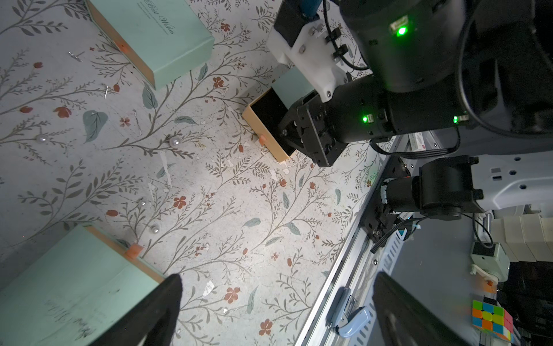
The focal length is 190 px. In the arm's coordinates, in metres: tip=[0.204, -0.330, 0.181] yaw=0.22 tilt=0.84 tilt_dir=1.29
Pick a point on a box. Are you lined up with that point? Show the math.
Box: at (156, 30)
Where the gripper would land if lowered straight down: (212, 249)
Offset right in the picture ≈ -0.084 m
Offset up in the picture ≈ 0.220 m
Picture right, in the arm's axes = (cos(yaw), sin(yaw)) = (cos(0.22), sin(0.22)) = (0.976, 0.218)
Picture up, in the arm's axes = (-sin(yaw), cos(yaw)) = (-0.218, 0.976)
Move = offset right * picture right + offset up * picture up = -0.084 * (0.976, 0.218) + 0.220 * (-0.218, 0.976) = (-0.130, 0.196) m
New position = tip + move = (0.204, -0.330) + (-0.130, 0.196) = (0.074, -0.134) m
Length of the move = sqrt((-0.130)^2 + 0.196^2) = 0.235 m
Lined up (within 0.02 m)? 0.235 >= 0.02, so no
